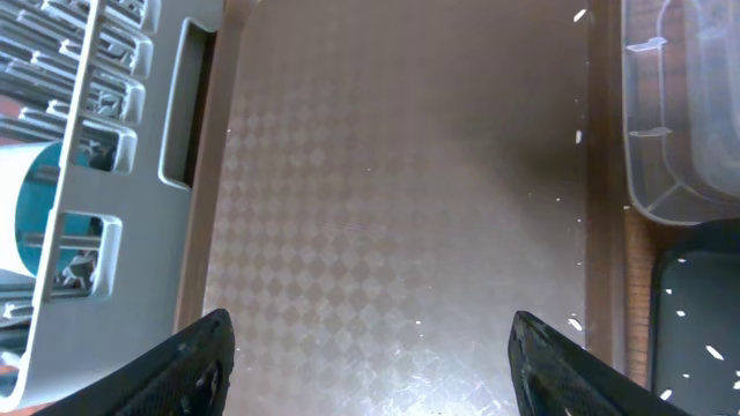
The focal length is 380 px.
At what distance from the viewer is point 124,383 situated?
0.206 ft

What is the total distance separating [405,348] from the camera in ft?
0.72

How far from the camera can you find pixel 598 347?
17.6cm

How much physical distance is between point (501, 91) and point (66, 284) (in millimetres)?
316

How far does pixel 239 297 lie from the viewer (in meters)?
0.29

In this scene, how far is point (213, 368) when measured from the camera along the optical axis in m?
0.08

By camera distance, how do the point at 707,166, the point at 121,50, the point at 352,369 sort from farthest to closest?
the point at 121,50
the point at 352,369
the point at 707,166

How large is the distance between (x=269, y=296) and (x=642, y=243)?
0.23 metres

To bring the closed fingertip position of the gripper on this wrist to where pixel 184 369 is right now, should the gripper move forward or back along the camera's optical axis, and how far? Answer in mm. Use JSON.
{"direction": "back", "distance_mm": 24}

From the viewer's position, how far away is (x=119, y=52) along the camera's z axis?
289 mm

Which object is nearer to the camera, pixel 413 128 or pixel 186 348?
pixel 186 348

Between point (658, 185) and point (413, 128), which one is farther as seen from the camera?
point (413, 128)

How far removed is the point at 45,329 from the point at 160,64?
0.702 ft

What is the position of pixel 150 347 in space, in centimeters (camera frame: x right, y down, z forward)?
(-17.5, 11.4, 30.2)

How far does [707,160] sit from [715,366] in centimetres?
8.9

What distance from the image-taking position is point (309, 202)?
0.27 m

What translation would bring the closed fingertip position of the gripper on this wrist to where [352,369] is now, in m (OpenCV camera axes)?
(-0.009, 0.067, 0.140)

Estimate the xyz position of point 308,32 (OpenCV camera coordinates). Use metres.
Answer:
(-0.047, -0.138, 0.297)

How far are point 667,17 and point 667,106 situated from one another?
4.6 cm

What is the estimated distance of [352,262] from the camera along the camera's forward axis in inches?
9.70

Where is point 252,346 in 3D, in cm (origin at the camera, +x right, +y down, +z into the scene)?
(-8.4, 10.3, 27.4)

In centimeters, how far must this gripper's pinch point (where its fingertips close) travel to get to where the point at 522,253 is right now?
13.4

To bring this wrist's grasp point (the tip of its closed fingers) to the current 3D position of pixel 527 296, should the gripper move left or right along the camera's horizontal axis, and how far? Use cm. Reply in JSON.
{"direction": "right", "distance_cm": 8.4}

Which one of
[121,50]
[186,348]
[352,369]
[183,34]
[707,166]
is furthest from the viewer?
[183,34]

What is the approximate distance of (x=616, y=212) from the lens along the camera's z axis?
18.1cm

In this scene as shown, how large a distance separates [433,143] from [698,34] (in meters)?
0.14

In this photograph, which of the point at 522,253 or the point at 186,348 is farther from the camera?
the point at 522,253
